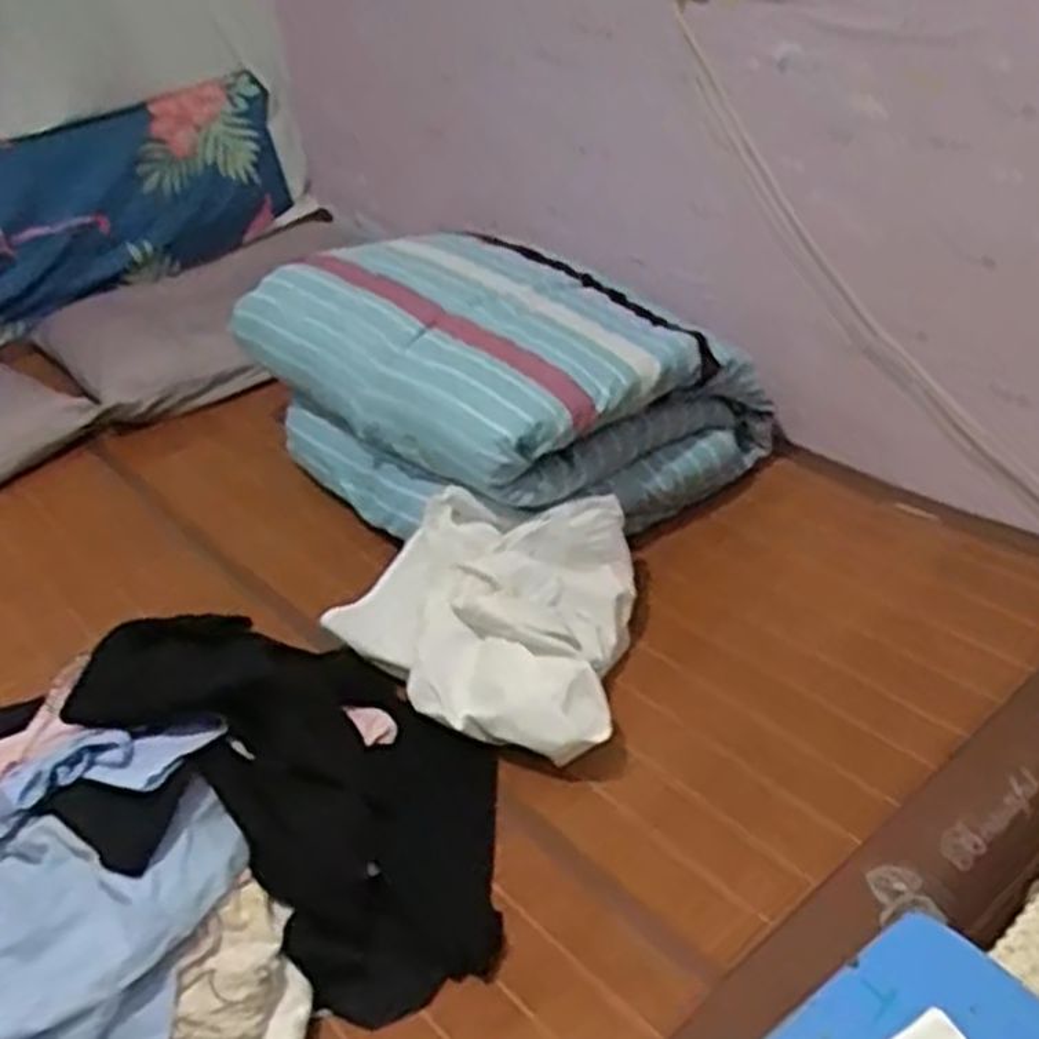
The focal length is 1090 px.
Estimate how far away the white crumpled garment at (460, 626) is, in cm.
127.3
